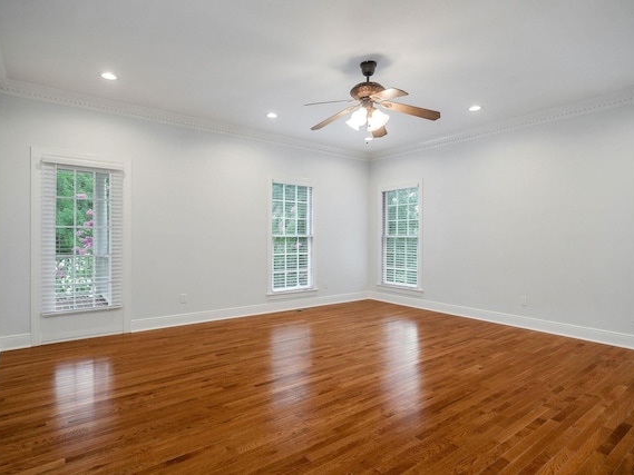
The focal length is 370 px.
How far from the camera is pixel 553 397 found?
2852mm

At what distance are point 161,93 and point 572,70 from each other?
4.33m

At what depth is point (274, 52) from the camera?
3311mm

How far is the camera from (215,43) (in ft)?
10.3

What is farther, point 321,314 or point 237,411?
point 321,314

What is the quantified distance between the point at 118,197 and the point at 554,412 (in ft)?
15.9

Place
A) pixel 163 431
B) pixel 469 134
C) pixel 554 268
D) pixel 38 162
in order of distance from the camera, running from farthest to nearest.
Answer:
pixel 469 134 > pixel 554 268 > pixel 38 162 > pixel 163 431

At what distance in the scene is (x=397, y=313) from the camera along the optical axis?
19.5ft

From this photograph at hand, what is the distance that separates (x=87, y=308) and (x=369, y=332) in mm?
3420

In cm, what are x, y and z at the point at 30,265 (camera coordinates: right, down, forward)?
(-313, 30, 399)

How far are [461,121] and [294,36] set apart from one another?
3.20 m

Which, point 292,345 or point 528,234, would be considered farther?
point 528,234

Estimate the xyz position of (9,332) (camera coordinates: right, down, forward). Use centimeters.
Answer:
(-328, 101, 388)

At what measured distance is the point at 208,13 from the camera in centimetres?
273

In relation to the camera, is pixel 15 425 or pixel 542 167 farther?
pixel 542 167

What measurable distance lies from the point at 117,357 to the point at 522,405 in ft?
11.8

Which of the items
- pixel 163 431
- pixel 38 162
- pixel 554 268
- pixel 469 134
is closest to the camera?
pixel 163 431

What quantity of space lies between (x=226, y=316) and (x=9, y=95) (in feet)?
12.0

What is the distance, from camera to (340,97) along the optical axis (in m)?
4.33

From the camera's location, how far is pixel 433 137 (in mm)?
6075

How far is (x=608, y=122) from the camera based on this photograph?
436 cm

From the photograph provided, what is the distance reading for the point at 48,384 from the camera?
2979mm

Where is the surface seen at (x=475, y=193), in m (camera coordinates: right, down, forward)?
(2.39, -0.68, 5.66)
